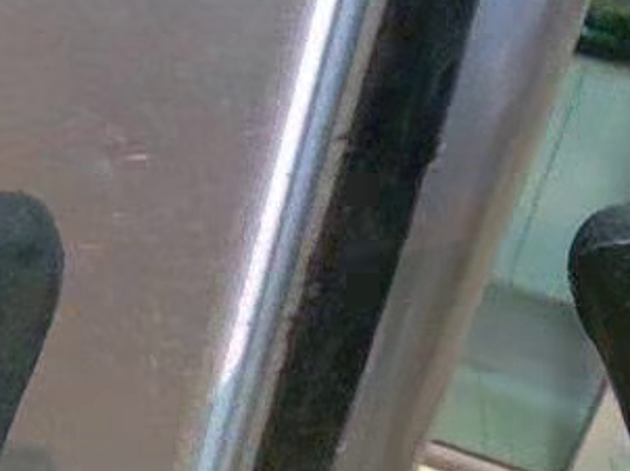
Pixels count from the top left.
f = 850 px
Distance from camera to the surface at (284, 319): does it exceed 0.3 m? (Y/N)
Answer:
N
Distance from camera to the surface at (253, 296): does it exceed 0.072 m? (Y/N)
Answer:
Y
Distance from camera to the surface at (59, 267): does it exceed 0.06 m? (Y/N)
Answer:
Y
